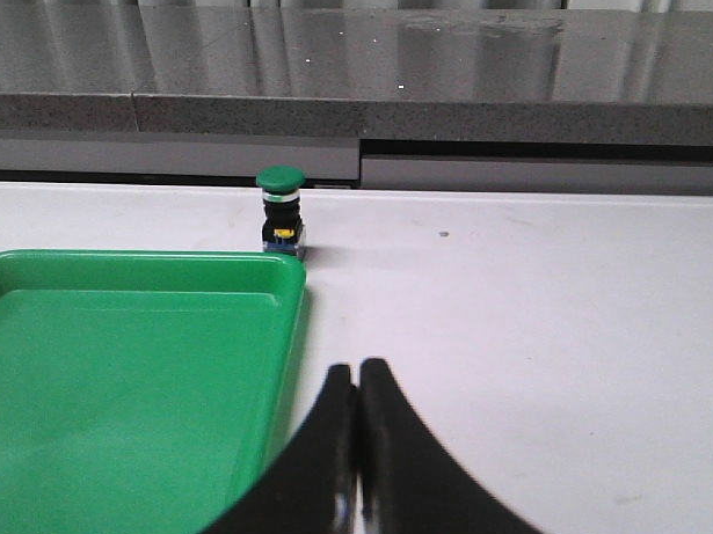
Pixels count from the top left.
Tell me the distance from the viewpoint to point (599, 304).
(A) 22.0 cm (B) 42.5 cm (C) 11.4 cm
(B)

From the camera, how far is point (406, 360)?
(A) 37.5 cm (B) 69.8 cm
(A)

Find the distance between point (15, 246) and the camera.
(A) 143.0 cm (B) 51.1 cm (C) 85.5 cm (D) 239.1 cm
(B)

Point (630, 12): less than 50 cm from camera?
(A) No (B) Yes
(A)

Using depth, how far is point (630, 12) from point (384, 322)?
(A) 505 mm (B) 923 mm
(B)

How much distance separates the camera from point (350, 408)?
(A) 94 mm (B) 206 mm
(A)

